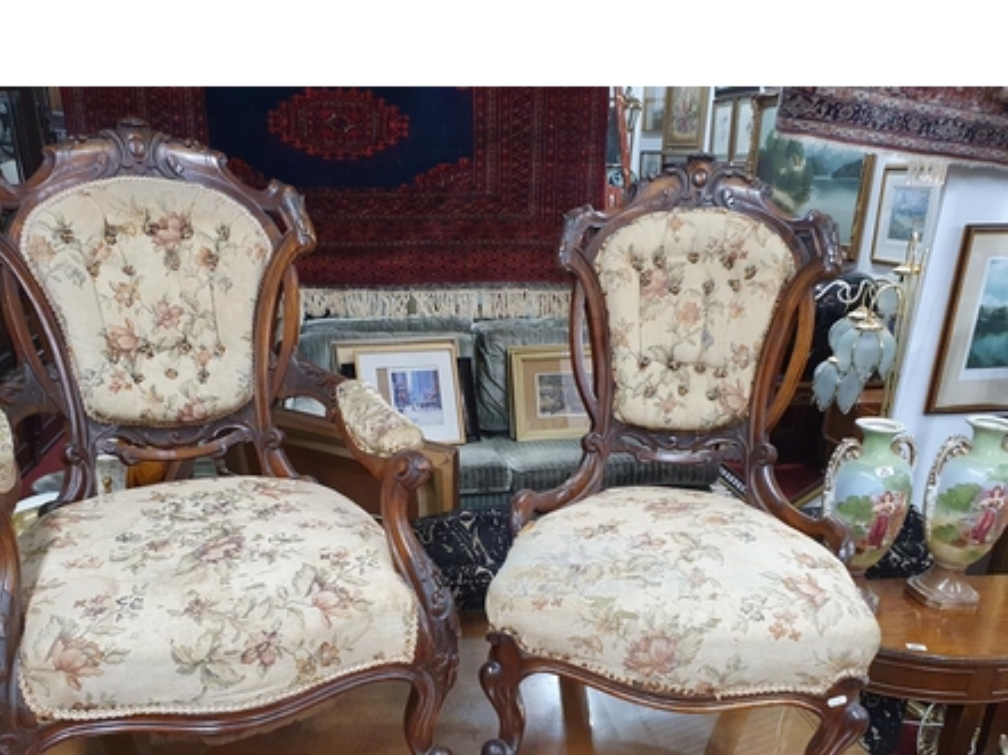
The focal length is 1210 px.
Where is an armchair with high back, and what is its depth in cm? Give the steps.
Location: (176, 551)
Edges: (121, 128), (217, 735)
Size in the image = √((217 − 121)² + (735 − 128)²) = 615 px
True size ≈ 91.8 cm
Distance from the camera = focal length × true size / size in the image = 1210 × 91.8 / 615 = 180.6 cm
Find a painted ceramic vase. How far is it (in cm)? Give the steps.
Location: (870, 490)
Edges: (868, 601), (879, 417)
Size in the image = √((879 − 868)² + (601 − 417)²) = 184 px
True size ≈ 31.8 cm
Distance from the camera = focal length × true size / size in the image = 1210 × 31.8 / 184 = 209.1 cm
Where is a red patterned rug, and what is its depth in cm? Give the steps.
Location: (399, 169)
Edges: (67, 119), (599, 201)
Size in the image = √((599 − 67)² + (201 − 119)²) = 538 px
True size ≈ 118.7 cm
Distance from the camera = focal length × true size / size in the image = 1210 × 118.7 / 538 = 267.0 cm
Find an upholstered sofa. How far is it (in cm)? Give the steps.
Location: (490, 446)
Edges: (394, 319), (522, 487)
Size in the image = √((522 − 394)² + (487 − 319)²) = 211 px
True size ≈ 50.3 cm
Distance from the camera = focal length × true size / size in the image = 1210 × 50.3 / 211 = 288.5 cm
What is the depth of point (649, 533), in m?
1.84
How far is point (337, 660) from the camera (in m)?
1.74
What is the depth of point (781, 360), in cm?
209.7
